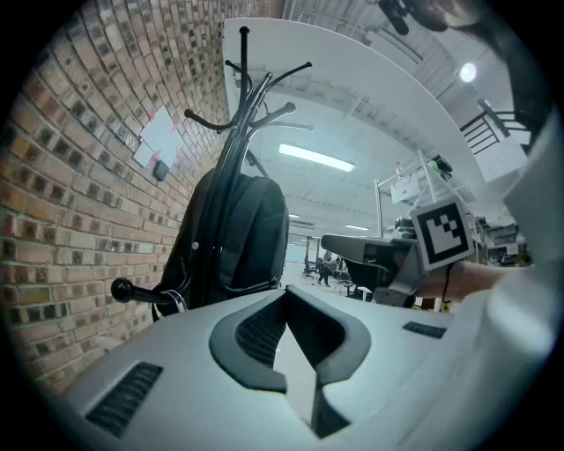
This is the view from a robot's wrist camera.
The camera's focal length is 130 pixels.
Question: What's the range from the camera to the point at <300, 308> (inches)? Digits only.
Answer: 3.3

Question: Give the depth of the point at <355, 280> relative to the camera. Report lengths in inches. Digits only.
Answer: 6.4

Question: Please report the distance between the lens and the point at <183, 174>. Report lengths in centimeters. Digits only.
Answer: 71.4

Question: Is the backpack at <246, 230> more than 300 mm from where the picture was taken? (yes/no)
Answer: no

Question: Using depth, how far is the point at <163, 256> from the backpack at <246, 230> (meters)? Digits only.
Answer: 0.802

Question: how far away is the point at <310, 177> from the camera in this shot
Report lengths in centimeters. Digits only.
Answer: 265.3

